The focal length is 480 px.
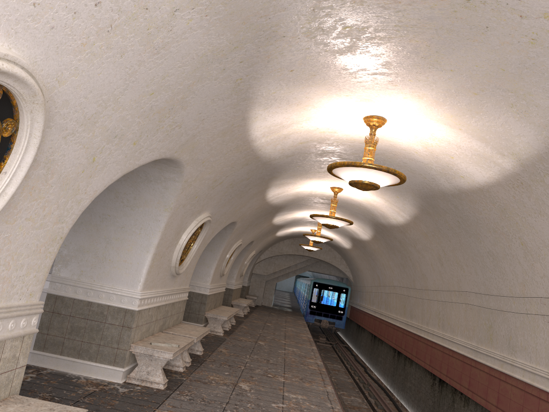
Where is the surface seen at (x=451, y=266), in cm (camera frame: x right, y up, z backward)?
(359, -122, -965)

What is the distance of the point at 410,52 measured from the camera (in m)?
4.35

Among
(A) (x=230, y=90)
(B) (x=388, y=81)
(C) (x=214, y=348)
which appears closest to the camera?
(A) (x=230, y=90)

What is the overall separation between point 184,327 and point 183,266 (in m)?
1.40

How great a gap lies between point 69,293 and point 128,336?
1033 millimetres

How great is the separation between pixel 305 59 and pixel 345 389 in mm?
12074

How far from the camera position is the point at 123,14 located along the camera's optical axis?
2777mm

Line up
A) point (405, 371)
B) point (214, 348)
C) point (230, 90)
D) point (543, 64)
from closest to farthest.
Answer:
point (543, 64) < point (230, 90) < point (214, 348) < point (405, 371)

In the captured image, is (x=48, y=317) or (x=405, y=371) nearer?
(x=48, y=317)

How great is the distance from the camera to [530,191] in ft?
18.5

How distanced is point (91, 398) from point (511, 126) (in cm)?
557

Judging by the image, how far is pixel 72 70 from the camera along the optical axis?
9.37ft

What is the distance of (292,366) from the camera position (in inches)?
393

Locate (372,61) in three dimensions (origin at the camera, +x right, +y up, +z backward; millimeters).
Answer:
(954, 1396, -4610)

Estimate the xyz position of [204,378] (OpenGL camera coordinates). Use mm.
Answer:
(-1108, -2730, -7530)

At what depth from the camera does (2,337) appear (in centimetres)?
343

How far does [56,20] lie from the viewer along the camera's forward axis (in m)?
2.47

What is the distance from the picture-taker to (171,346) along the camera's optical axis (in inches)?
272

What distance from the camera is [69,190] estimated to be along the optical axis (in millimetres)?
3730

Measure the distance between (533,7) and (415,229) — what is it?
25.1 feet

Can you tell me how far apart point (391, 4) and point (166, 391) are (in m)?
5.43

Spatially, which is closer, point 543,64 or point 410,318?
point 543,64

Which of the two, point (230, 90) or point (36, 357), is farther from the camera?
point (36, 357)
